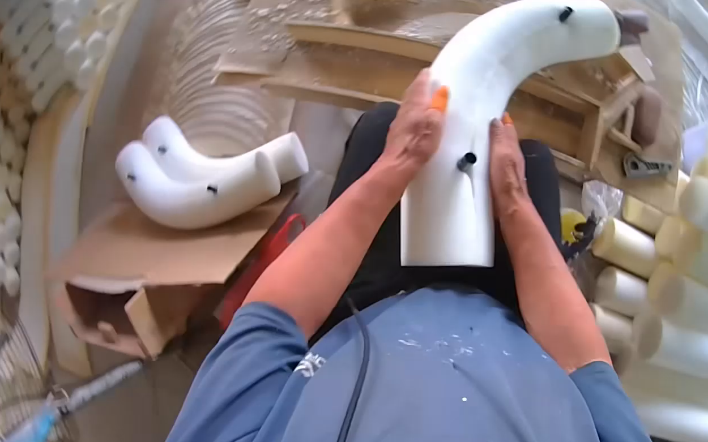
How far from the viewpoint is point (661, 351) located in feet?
1.878

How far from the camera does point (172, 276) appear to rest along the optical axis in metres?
0.696

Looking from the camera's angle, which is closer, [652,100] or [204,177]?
[652,100]

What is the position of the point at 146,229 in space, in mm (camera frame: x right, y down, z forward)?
(-634, -2, 918)

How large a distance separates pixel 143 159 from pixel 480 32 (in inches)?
39.20

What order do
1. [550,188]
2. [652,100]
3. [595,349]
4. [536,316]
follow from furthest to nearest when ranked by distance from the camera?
[652,100], [550,188], [536,316], [595,349]

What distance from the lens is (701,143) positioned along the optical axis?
0.836 meters

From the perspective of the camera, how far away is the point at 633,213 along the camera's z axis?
850mm

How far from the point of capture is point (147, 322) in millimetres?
695

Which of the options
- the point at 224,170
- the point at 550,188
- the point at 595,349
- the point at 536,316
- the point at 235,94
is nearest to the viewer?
the point at 595,349

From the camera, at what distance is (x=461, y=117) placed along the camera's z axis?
0.430m

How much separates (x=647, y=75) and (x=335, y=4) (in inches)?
27.73

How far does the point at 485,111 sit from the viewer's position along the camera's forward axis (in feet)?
1.428

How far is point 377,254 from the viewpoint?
0.472 metres

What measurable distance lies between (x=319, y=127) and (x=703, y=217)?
1.127 meters

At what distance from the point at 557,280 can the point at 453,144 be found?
0.214m

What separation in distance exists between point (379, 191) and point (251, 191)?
21.91 inches

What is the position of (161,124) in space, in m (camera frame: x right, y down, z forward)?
(-0.672, -0.351, 1.037)

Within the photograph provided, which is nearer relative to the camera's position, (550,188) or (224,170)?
(550,188)

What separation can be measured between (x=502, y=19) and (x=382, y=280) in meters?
0.445

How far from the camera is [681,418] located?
1.730 feet

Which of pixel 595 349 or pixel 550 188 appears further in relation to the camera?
pixel 550 188

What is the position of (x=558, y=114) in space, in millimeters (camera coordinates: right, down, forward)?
(403, -237, 603)
